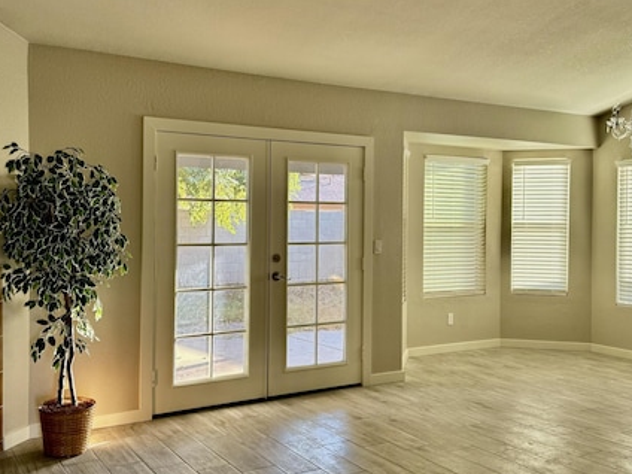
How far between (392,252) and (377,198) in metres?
0.48

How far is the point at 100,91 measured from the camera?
13.6ft

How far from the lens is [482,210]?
702cm

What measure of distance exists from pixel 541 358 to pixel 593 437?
2431 mm

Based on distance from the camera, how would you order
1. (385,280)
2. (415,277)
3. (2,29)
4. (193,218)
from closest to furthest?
(2,29), (193,218), (385,280), (415,277)

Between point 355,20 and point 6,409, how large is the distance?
10.6ft

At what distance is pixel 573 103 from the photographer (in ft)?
20.8

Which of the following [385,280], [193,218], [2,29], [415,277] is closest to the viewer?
[2,29]

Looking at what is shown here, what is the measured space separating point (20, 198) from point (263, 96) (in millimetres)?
1976

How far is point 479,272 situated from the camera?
23.0ft

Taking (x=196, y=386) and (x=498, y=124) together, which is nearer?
(x=196, y=386)

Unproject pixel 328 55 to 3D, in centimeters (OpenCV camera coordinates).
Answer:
(9, -130, 458)

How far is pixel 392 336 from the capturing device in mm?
5495

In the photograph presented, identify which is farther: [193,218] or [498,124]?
[498,124]

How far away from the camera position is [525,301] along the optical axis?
7090 millimetres

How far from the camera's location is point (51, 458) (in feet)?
12.0

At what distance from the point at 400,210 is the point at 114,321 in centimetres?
254

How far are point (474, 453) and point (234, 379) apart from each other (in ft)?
5.78

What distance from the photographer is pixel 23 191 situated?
345 centimetres

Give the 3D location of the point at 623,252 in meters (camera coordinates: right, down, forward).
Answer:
(3.17, 0.16, 6.70)

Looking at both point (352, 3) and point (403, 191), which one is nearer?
point (352, 3)

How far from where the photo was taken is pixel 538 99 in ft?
19.9

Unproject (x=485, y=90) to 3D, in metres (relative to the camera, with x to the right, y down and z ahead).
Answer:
(1.49, -1.29, 5.65)
